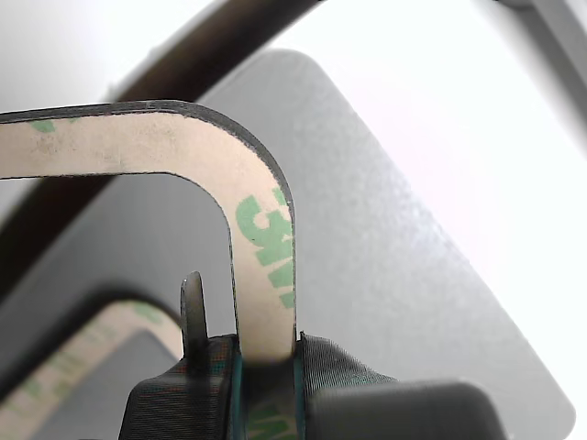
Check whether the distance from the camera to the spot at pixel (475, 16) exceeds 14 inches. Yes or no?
No.
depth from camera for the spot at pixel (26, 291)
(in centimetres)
28.2 centimetres.
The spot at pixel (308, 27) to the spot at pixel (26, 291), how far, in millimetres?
182 millimetres.
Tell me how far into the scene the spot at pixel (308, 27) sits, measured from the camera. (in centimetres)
24.9 centimetres.
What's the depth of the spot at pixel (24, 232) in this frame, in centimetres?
27.4 centimetres.
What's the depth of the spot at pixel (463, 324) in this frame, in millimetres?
287 millimetres.
